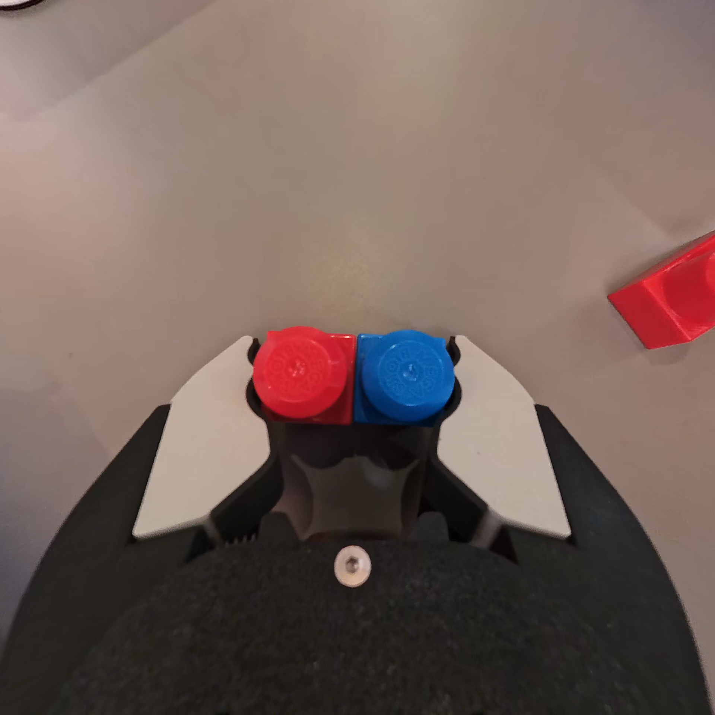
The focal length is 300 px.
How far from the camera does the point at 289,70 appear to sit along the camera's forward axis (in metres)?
0.168

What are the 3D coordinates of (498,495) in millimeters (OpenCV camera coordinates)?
(30, 29, 64)

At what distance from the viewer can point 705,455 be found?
135 mm

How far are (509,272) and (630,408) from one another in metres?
0.084

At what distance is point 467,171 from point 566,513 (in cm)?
16.3

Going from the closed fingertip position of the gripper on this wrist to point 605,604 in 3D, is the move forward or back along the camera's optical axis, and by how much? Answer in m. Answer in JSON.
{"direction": "back", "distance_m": 0.095}

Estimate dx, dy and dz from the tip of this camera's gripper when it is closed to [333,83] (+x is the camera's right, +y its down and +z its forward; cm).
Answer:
(-1.2, -14.3, 2.4)

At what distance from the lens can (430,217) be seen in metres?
0.154

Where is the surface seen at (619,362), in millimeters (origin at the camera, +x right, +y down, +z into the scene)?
(124, 2, 142)

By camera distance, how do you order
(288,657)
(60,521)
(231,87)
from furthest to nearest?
(231,87), (60,521), (288,657)

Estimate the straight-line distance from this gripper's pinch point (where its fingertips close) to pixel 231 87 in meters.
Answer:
0.158

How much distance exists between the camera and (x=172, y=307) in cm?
14.6

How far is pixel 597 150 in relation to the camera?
0.526 ft

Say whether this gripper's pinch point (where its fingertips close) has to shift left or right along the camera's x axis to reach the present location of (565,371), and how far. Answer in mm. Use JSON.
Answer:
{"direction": "right", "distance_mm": 99}

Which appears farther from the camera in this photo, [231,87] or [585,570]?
[231,87]

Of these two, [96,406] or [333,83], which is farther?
[333,83]

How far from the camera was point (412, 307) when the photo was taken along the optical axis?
0.147m

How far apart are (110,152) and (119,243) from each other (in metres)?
0.053

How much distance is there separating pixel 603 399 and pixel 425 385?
4.34 inches

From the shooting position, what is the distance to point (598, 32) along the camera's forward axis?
6.79 inches

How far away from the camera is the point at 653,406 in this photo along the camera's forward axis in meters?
0.139

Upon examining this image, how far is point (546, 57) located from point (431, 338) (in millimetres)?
202

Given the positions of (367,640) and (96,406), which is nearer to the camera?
(367,640)

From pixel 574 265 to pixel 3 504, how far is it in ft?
0.939

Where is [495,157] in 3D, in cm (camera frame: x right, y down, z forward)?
(7.4, -10.7, 16.0)

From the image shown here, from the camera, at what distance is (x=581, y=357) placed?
0.143 meters

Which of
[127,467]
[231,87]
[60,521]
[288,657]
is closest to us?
[288,657]
